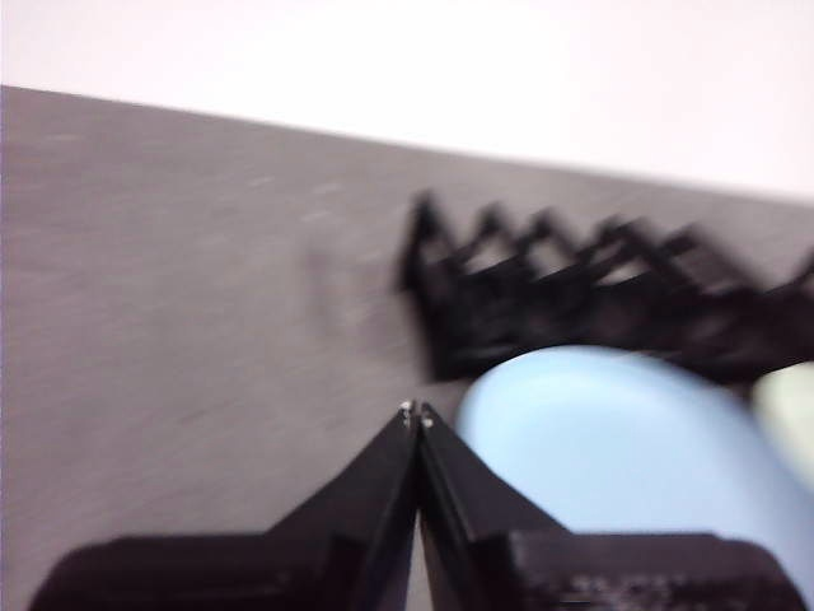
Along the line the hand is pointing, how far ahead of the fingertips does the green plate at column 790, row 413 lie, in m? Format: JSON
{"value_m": 0.229}

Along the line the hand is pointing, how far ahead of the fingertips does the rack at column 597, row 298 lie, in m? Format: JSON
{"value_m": 0.294}

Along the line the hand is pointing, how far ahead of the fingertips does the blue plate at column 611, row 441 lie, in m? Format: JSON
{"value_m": 0.174}

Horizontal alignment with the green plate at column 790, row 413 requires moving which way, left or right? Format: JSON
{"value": "right"}

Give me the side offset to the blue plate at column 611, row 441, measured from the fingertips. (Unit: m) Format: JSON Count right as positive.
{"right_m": 0.113}

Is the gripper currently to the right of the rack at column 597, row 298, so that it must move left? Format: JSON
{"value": false}

